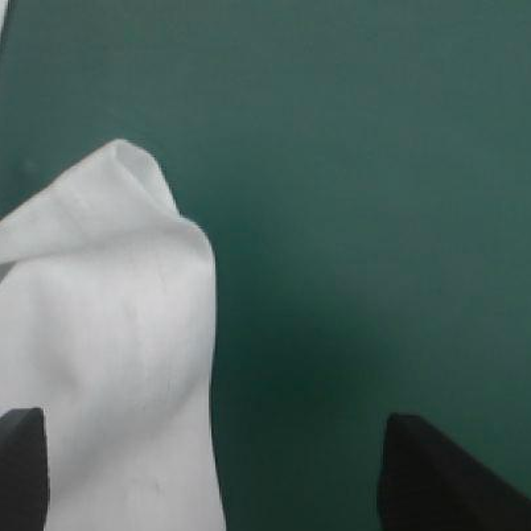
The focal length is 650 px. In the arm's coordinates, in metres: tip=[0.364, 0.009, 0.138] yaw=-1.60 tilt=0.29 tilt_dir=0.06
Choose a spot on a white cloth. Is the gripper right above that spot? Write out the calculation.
White cloth: at (74, 313)
Spot straight below the gripper: (218, 387)
Offset right in the image ≈ -0.037 m
Offset up in the image ≈ 0.022 m
Image right, in the arm's axes = (cos(yaw), sin(yaw)) = (cos(-1.60), sin(-1.60)) = (-0.029, -1.000)
Image up, in the arm's axes = (-sin(yaw), cos(yaw)) = (1.000, -0.029)
Move = offset right * image right + offset up * image up = -0.037 * (-0.029, -1.000) + 0.022 * (1.000, -0.029) = (0.023, 0.036) m
Target = tip + move = (0.364, 0.009) + (0.023, 0.036) = (0.387, 0.045) m
Distance to move = sqrt(0.023^2 + 0.036^2) = 0.043 m
Lined up (within 0.02 m)? 0.043 >= 0.02, so no
